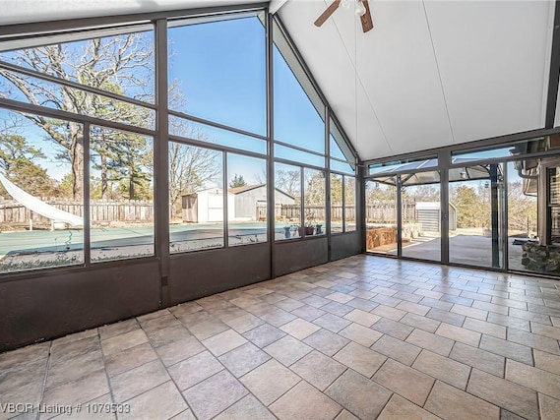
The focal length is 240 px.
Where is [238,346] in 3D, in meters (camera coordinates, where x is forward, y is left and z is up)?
(2.30, 0.38, -1.29)

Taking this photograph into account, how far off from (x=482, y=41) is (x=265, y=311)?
4.93 m

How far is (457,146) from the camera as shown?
5.07 m

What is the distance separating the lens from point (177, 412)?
1.56m

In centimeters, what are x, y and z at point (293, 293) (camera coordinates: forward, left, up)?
(371, -23, -129)

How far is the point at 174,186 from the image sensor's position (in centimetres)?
343

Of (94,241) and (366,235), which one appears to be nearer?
(94,241)

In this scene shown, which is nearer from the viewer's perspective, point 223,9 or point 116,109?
point 116,109

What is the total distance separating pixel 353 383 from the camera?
176 cm

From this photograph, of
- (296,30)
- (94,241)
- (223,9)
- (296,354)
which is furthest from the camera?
(296,30)

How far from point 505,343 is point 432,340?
0.65m

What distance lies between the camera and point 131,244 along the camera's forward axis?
3.14 meters

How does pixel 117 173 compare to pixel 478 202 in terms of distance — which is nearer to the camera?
pixel 117 173

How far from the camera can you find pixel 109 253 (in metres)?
2.98

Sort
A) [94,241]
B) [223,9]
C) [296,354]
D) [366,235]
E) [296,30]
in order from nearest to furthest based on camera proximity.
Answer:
[296,354]
[94,241]
[223,9]
[296,30]
[366,235]

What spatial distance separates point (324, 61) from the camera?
5.01 metres

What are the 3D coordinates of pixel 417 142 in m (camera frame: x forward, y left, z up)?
(5.39, -3.19, 1.56)

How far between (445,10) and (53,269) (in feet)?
19.2

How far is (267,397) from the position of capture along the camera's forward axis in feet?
5.43

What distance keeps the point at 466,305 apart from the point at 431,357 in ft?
5.11

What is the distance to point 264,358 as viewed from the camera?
2.10m

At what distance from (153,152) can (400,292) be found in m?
4.08

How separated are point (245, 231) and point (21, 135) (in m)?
2.86
